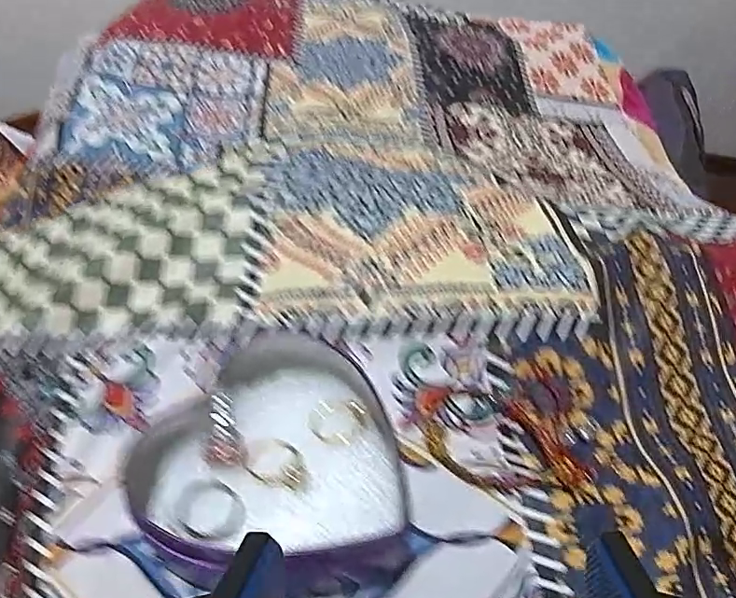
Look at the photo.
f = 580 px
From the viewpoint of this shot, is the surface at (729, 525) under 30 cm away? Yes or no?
Yes
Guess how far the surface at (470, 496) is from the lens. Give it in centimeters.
About 21.4 cm
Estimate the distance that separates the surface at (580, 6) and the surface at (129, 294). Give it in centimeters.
About 152.7 cm
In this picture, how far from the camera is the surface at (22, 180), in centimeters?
About 46.8 cm
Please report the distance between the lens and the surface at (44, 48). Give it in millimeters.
About 1265 mm
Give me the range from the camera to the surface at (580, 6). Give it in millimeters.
About 1368 mm
